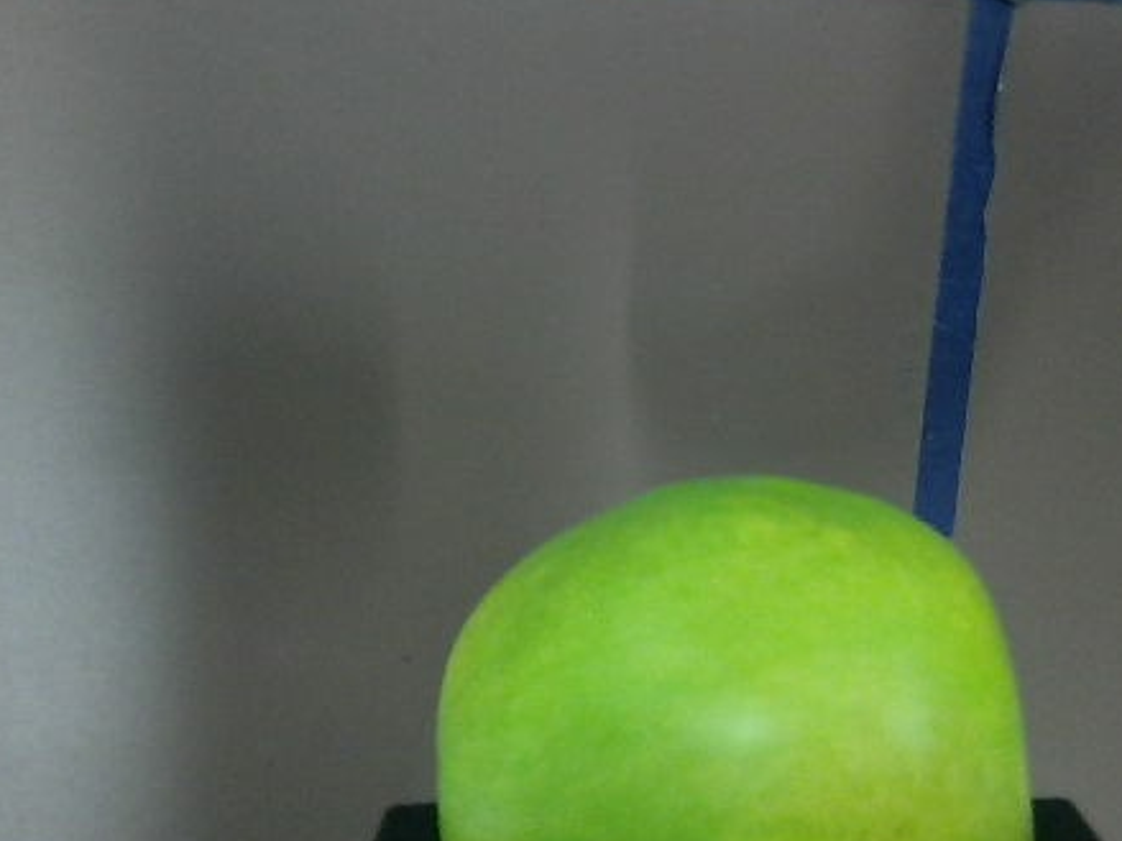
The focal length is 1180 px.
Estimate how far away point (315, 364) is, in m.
0.24
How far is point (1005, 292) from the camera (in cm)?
25.7
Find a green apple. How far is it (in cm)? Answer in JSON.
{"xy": [737, 783], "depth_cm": 12.4}
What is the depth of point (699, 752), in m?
0.12
